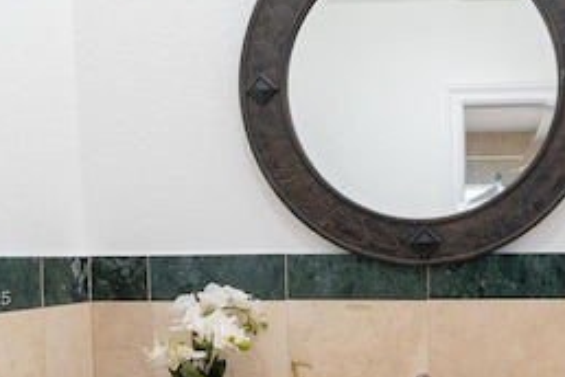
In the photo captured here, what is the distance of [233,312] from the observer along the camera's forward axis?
1.28m

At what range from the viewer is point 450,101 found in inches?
49.8

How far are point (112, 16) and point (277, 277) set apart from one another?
620 millimetres

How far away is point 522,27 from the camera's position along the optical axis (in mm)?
1251

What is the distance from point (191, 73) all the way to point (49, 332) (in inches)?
22.9

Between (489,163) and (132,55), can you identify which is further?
(132,55)

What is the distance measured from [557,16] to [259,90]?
60cm

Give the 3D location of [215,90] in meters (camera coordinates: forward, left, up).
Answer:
(1.42, 0.12, 0.19)

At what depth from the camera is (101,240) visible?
4.84 ft

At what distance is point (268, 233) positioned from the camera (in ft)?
4.49

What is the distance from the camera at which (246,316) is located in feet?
4.17

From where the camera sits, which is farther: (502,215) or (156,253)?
(156,253)

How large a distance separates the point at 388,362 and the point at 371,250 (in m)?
0.23

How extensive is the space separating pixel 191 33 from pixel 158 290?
525mm

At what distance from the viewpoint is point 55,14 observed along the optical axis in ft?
4.80

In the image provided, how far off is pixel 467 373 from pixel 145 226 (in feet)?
2.42

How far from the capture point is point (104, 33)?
1494 millimetres

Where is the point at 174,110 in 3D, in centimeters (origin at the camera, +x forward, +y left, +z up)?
(145, 20, 15)

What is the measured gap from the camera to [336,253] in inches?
52.1

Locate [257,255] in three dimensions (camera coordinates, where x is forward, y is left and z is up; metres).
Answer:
(1.37, 0.05, -0.14)
